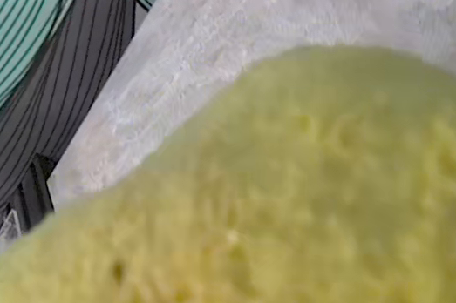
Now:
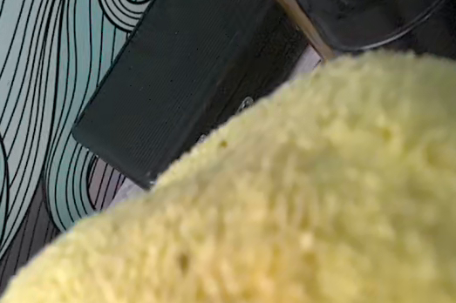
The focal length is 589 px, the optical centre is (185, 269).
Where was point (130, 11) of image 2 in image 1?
out of view
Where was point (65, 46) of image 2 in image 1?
out of view
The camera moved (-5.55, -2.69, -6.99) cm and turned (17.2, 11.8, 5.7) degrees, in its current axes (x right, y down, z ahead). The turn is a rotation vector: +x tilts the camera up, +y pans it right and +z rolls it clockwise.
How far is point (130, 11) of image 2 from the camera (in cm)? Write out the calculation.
In image 1: out of view, so can't triangulate
Depth ≈ 66.6 cm
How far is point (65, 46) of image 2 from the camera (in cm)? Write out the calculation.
In image 1: out of view, so can't triangulate
Depth ≈ 64.2 cm
